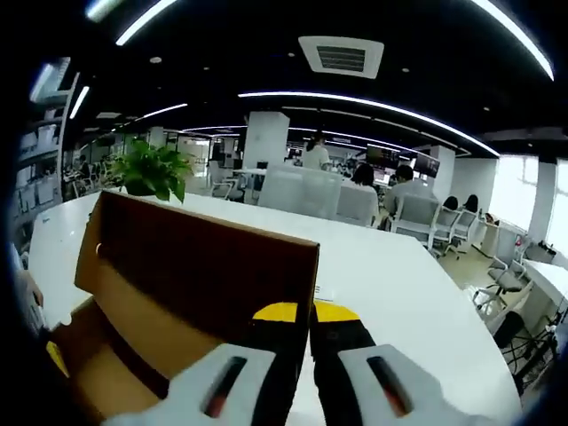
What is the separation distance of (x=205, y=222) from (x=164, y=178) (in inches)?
22.21

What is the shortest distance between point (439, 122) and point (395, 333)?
14.374 feet

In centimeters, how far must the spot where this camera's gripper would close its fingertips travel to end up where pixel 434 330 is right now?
38.3

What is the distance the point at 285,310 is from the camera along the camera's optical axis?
3.76 inches

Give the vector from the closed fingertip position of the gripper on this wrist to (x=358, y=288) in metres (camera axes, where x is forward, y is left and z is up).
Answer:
(0.307, -0.141, -0.130)

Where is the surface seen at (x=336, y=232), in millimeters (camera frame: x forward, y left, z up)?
(818, -166, -70)

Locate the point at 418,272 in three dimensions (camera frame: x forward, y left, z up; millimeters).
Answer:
(530, -411, -196)

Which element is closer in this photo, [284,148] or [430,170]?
[430,170]

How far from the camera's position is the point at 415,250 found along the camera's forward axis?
71.3cm

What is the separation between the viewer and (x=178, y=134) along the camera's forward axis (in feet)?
14.967

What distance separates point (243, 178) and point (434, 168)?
3.949 meters

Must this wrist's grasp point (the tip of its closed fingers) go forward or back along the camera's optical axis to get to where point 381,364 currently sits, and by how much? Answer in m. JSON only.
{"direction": "back", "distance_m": 0.083}

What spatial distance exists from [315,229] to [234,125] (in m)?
5.143

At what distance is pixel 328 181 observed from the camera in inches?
40.75

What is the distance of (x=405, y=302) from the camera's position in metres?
0.384

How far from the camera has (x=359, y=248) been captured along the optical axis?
0.686 m

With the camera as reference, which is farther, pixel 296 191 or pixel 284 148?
pixel 284 148

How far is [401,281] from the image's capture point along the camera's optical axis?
0.473m

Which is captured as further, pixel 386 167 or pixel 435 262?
pixel 386 167

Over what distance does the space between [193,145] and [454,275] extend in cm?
703.7

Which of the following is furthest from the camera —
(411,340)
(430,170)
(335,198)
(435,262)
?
(430,170)

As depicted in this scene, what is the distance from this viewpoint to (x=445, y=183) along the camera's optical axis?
449.2 cm

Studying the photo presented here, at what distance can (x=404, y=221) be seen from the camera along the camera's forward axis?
69.41 inches

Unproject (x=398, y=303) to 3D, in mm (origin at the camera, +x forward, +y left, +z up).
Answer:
(378, -246, -217)

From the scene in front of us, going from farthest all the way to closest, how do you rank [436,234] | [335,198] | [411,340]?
1. [436,234]
2. [335,198]
3. [411,340]

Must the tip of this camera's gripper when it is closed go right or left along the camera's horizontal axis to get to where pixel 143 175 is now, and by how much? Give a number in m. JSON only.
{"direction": "left", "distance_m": 0.538}

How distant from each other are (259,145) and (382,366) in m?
5.734
